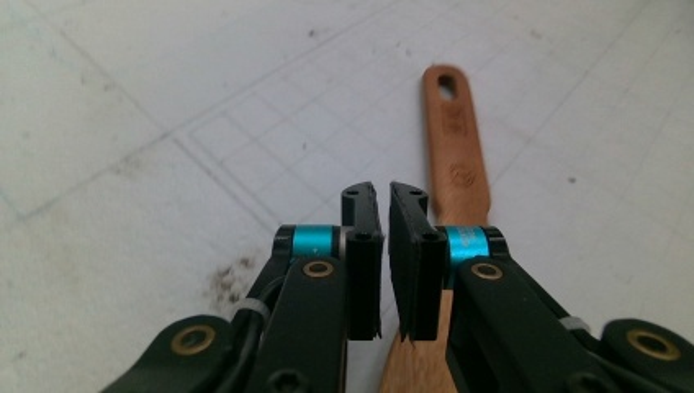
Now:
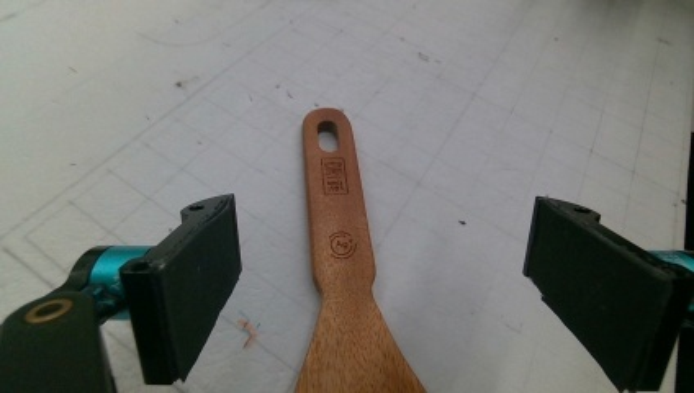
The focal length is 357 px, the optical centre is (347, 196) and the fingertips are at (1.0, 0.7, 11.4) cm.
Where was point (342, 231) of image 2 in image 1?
[461, 165]
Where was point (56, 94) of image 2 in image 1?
[212, 30]
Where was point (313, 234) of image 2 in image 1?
[434, 164]
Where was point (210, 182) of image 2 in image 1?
[339, 113]
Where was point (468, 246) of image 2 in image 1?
[578, 201]
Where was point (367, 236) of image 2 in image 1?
[484, 173]
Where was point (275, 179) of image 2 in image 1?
[396, 118]
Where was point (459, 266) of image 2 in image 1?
[568, 216]
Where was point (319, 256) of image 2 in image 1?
[441, 181]
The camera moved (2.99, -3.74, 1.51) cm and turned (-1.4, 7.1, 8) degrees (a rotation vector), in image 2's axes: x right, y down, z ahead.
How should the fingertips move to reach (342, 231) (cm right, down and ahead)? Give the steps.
Match in image 1: (461, 165)
Lens distortion: small
Without the rotation = (461, 165) rotated by (1.4, -7.1, -8) degrees = (408, 145)
Disparity in y = 145 - 231 = -86 px
Pixels from centre = 145 - 196 = -51 px
Depth = (focal length × move down - pixels from centre × move ahead) / disparity = (357 × (-3.74) - (-51) × 1.51) / (-86) = (-1335.18 - (-77.01)) / (-86) = -1258.17 / (-86) = 14.6 cm
Right of the camera = (x - centre x) × depth / focal length = (342 - 347) × 14.6 / 357 = -0.2 cm
Down from the camera = (y - centre y) × depth / focal length = (231 - 196) × 14.6 / 357 = 1.4 cm
From the fingertips = (right, down, depth) - fingertips = (-0.2, 1.4, 14.6) - (1.0, 0.7, 11.4) = (-1.2, 0.7, 3.2) cm
Is that point where the fingertips would close? no
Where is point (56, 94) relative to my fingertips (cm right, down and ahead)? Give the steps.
Match in image 1: (212, 30)
Lens distortion: small
Without the rotation = (212, 30) rotated by (1.4, -7.1, -8) degrees = (132, 34)
Disparity in x = 132 - 56 = 76 px
Pixels from centre = 132 - 347 = -215 px
Depth = (focal length × move right - pixels from centre × move ahead) / disparity = (357 × 2.99 - (-215) × 1.51) / 76 = (1067.43 - (-324.65)) / 76 = 1392.08 / 76 = 18.3 cm
Right of the camera ≈ -15.1 cm
Down from the camera ≈ -5.3 cm
From the fingertips = (right, down, depth) - fingertips = (-15.1, -5.3, 18.3) - (1.0, 0.7, 11.4) = (-16.1, -6.0, 6.9) cm
Is that point where the fingertips would close? no
